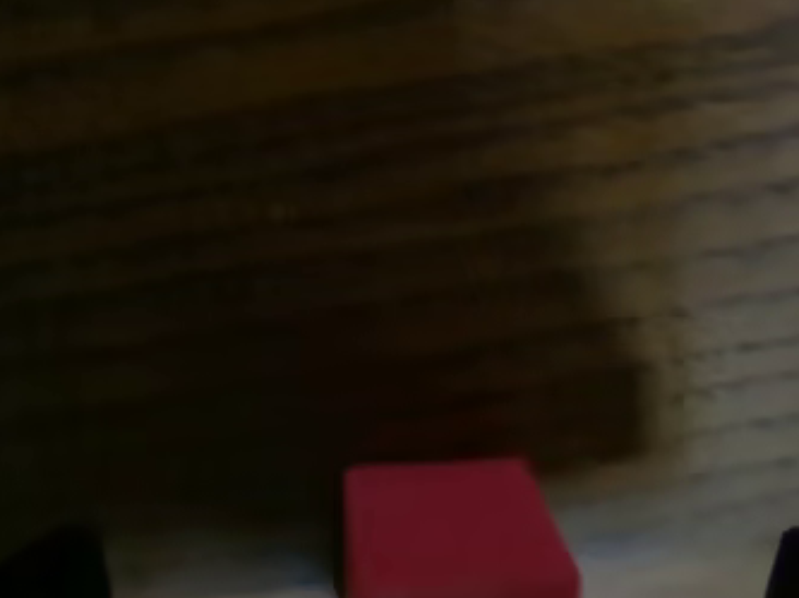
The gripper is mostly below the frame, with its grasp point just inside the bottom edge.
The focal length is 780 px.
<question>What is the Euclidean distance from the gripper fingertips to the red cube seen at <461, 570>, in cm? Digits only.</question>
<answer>1.0</answer>
